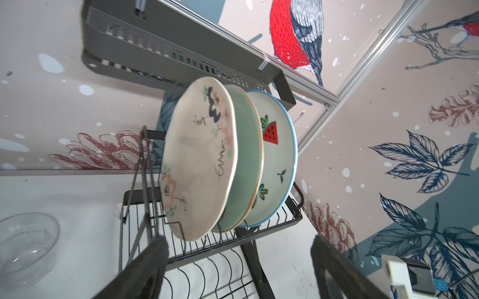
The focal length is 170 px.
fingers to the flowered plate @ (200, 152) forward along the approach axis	0.140 meters
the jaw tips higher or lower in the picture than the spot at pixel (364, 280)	higher
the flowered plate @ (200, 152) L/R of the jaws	left
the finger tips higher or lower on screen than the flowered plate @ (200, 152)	lower
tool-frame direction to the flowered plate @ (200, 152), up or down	down
